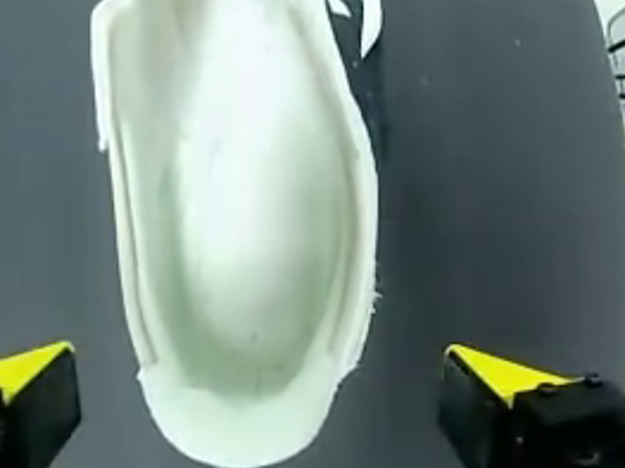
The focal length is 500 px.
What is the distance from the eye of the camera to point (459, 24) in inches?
9.13

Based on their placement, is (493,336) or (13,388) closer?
(13,388)

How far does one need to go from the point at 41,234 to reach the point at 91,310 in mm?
46

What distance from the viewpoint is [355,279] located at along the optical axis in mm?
147

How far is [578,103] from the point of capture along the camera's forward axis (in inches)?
9.26

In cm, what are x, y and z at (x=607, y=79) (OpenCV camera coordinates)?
(16.9, -8.0, 23.7)

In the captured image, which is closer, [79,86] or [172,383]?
[172,383]

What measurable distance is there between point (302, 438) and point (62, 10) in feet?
0.776

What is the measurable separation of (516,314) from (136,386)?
0.612ft

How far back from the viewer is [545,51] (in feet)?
0.769

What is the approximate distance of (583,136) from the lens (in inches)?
9.25

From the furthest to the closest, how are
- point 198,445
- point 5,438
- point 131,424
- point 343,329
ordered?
point 131,424, point 343,329, point 198,445, point 5,438

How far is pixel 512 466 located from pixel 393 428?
16.4cm

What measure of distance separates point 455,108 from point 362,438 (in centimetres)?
16.4

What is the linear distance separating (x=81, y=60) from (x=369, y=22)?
14.7 centimetres

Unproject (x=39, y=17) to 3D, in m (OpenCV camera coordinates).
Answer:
(-0.146, -0.115, 0.222)

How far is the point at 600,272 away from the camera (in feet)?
0.771

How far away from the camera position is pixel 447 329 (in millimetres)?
230

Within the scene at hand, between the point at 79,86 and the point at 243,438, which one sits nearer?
the point at 243,438

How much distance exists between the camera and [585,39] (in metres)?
0.236

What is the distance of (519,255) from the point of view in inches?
9.14

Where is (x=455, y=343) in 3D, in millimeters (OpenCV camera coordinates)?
(69, 53, 230)

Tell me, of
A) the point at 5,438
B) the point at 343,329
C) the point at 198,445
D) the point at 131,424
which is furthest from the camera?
the point at 131,424
